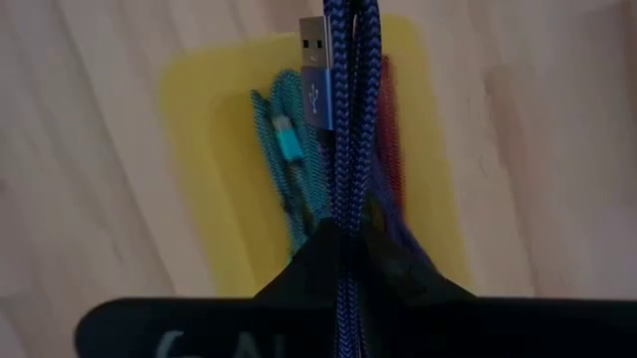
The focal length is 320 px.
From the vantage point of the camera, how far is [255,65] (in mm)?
204

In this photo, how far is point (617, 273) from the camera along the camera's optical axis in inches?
11.05

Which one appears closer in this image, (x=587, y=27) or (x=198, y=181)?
(x=198, y=181)

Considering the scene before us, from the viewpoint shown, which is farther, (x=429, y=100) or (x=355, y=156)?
(x=429, y=100)

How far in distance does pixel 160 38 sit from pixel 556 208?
0.317 metres

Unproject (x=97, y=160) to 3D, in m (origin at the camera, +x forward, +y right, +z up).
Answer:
(0.189, -0.132, 0.013)

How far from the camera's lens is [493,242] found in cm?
25.0

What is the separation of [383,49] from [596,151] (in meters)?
0.203

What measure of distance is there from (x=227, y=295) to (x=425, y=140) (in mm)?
173

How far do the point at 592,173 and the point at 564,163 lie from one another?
1.20 inches

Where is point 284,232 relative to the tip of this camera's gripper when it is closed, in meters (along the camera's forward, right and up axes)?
(0.105, -0.034, -0.014)

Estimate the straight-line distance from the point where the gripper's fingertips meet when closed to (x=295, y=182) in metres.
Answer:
0.092

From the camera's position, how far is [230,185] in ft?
0.674

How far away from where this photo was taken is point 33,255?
0.186 metres

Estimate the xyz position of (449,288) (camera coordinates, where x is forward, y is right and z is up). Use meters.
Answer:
(0.063, 0.025, -0.021)

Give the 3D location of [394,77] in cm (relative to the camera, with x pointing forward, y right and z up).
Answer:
(22.1, 5.1, 7.2)

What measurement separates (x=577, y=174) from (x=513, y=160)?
0.214 ft

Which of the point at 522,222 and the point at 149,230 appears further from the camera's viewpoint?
the point at 522,222

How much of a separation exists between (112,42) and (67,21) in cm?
2.5

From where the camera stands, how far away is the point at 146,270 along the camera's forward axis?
7.83 inches

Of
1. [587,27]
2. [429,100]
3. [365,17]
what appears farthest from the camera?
[587,27]

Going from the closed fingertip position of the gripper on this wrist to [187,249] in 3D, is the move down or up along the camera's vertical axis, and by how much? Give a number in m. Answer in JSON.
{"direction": "down", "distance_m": 0.023}

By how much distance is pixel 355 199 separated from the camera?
93 millimetres

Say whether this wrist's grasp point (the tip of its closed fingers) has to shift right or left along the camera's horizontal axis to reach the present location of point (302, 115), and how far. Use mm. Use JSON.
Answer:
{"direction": "left", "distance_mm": 21}

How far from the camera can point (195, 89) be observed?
197 mm

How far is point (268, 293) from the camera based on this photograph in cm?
6.0

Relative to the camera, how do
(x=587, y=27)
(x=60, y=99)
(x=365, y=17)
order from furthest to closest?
(x=587, y=27) → (x=60, y=99) → (x=365, y=17)
